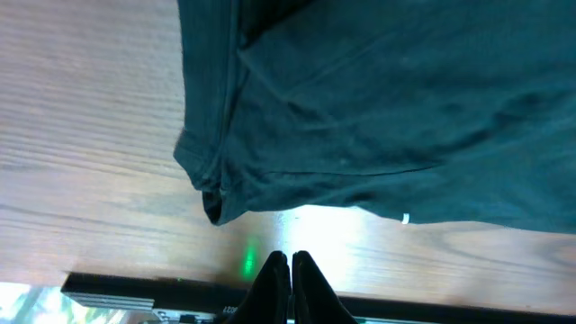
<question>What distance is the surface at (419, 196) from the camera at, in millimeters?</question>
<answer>165</answer>
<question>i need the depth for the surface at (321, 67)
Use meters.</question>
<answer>0.112</answer>
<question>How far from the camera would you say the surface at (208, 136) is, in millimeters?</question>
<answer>141</answer>
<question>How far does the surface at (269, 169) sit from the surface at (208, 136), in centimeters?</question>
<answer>3.6</answer>
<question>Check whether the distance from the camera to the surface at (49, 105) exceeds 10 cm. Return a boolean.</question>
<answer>True</answer>
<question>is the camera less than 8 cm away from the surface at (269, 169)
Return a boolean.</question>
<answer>False</answer>
